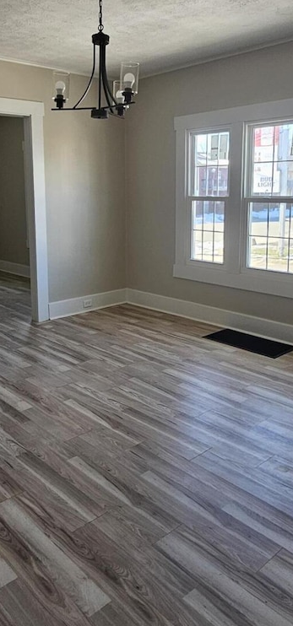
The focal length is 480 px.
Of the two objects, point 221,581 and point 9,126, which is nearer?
point 221,581

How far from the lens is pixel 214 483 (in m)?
2.52

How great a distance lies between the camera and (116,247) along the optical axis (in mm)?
6065

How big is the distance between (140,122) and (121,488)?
4430 millimetres

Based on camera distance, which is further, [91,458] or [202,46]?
[202,46]

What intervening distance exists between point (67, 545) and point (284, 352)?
287 cm

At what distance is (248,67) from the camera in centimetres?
440

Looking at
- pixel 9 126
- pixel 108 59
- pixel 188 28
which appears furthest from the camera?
pixel 9 126

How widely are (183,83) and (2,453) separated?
13.6 feet

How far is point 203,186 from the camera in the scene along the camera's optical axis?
16.8 ft

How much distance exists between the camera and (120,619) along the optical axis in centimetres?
175

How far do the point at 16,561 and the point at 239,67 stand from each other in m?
4.42

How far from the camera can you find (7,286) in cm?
729

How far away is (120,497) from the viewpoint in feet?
7.89

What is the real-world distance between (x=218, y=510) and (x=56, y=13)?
11.2 feet

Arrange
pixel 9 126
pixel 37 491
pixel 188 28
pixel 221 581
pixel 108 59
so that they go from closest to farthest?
1. pixel 221 581
2. pixel 37 491
3. pixel 188 28
4. pixel 108 59
5. pixel 9 126

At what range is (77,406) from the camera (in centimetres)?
335

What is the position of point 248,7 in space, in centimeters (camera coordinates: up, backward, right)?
(221, -330, 73)

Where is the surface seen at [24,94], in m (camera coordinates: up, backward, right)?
(2.26, -4.77, -1.26)

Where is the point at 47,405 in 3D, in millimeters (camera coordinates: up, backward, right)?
(-628, -3368, -688)

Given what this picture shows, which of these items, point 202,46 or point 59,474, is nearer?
point 59,474

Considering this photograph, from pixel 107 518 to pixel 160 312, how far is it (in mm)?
3699

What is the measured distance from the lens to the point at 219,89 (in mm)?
4686
